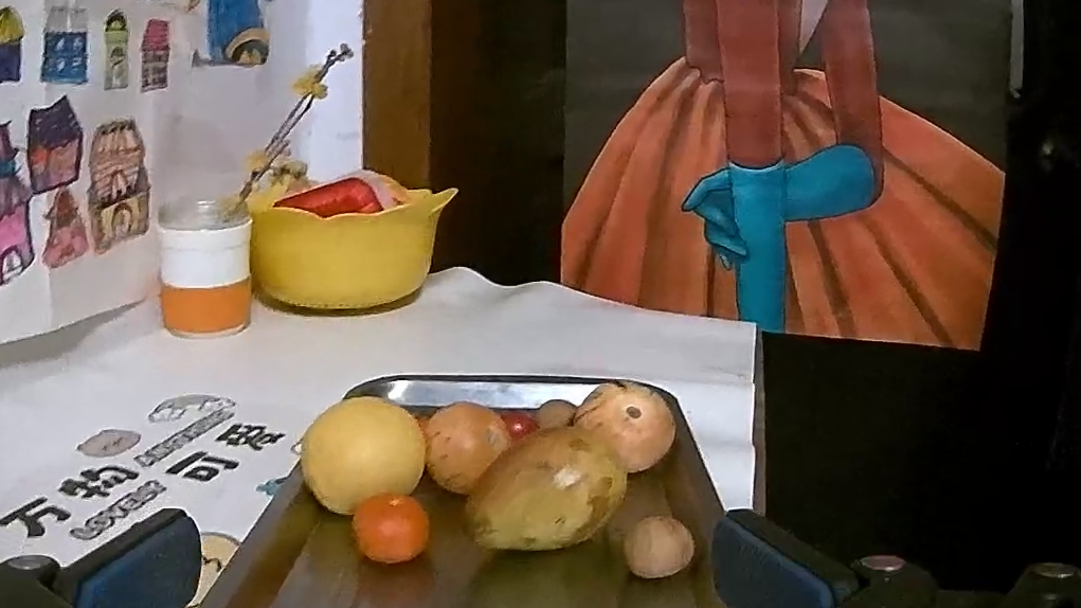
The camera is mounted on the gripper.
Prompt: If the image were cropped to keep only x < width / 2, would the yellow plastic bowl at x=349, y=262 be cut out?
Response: No

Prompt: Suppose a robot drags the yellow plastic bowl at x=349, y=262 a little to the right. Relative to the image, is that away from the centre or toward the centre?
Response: Toward the centre

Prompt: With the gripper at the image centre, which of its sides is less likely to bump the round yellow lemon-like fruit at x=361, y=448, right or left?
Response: Right

